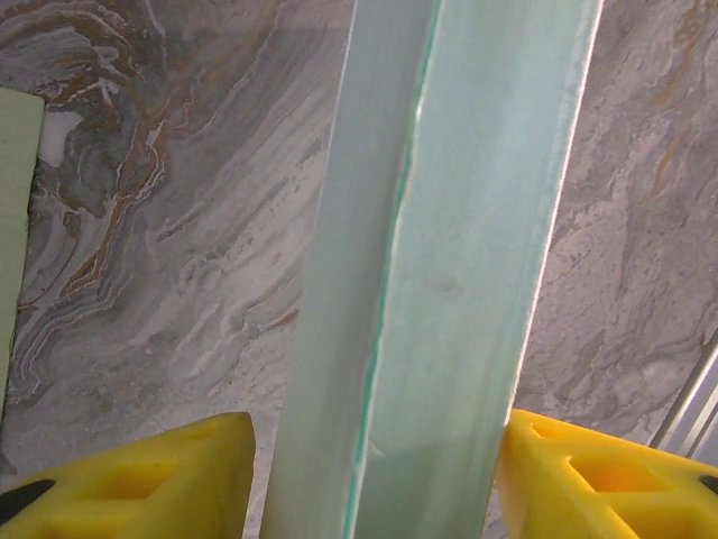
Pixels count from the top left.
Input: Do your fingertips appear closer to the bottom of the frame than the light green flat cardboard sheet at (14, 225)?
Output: Yes.
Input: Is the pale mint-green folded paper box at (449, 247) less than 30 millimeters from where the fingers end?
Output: no
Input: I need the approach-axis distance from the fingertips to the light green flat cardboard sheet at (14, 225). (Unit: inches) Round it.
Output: Around 3 inches forward.
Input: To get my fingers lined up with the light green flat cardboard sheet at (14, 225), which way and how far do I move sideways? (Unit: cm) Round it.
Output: Something like 13 centimeters left.
